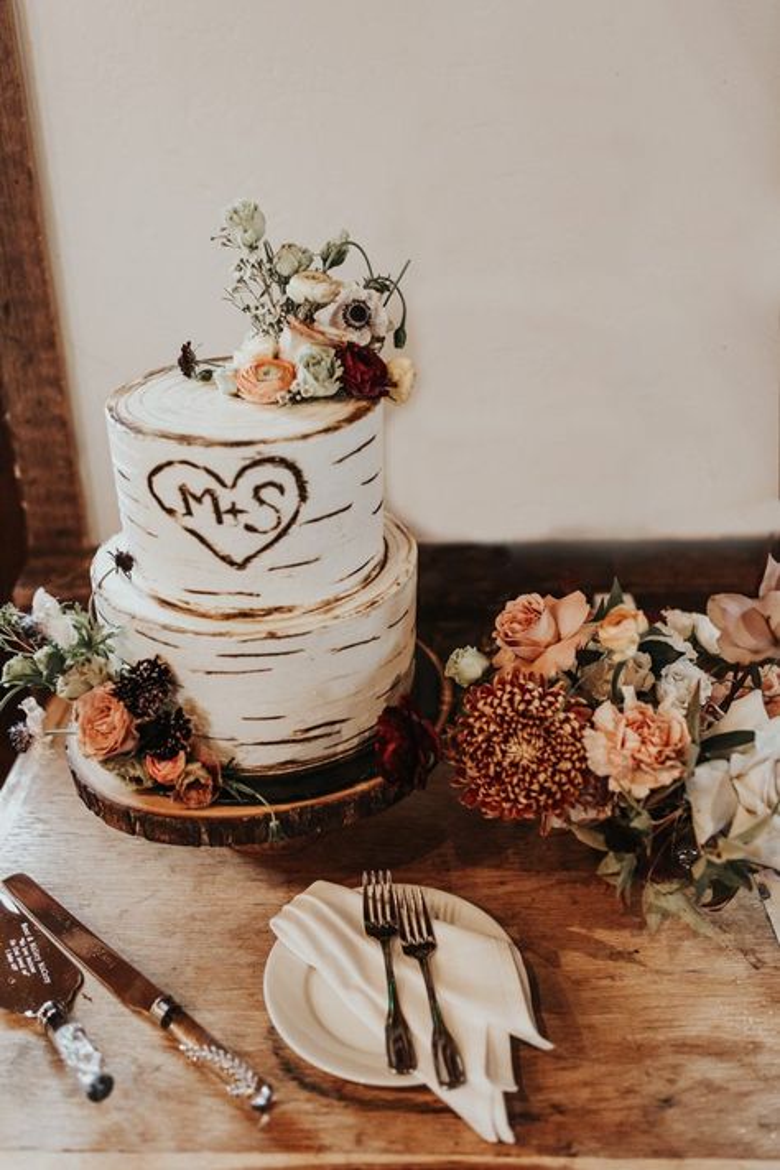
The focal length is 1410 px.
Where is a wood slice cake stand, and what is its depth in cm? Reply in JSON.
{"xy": [282, 793], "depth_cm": 110.6}
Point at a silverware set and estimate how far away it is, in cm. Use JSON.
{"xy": [420, 947], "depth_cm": 104.4}
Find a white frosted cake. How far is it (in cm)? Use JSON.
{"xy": [260, 565], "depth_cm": 105.5}
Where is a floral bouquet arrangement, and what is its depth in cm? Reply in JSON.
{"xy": [306, 321], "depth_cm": 107.6}
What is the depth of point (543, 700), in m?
1.06
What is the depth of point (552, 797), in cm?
105.2
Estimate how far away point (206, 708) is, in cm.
109.5
